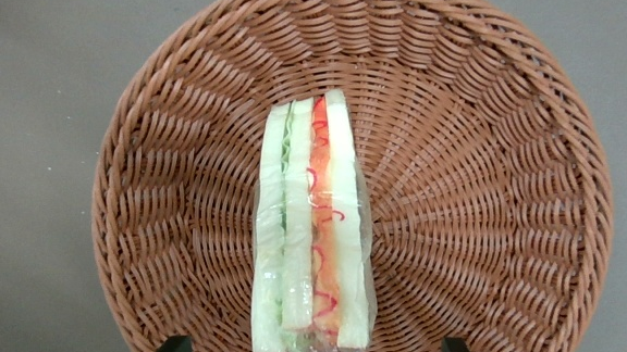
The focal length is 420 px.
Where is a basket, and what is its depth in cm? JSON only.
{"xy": [495, 214], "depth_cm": 27.5}
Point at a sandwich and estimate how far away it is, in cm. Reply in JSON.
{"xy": [310, 220], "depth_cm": 19.7}
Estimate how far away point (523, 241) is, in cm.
27.5
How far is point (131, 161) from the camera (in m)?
0.239
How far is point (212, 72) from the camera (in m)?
0.241
